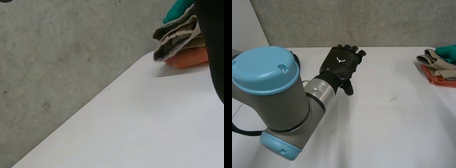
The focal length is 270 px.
1. ok so the point at (160,102) and the point at (71,24), which one is further away from the camera in this shot
the point at (71,24)
2. ok so the point at (91,162) and the point at (61,66), which one is further away from the camera in this shot
the point at (61,66)
3. ok so the point at (132,162) and the point at (48,130), which one is further away from the camera in this shot
the point at (48,130)
4. Are the camera and the point at (110,160) separated by more than 310mm? Write 1 for yes and 0 for no.
1
5. Distance between the point at (91,162) and the point at (132,162) please
Roughly is fine.
97mm
6. What is the true 3D distance from the point at (160,102) to the point at (110,160)? Roughly is fine.
177mm
7. Based on this photo, what's the distance between the point at (71,24) and the point at (61,66)? Roughly is fine.
135mm
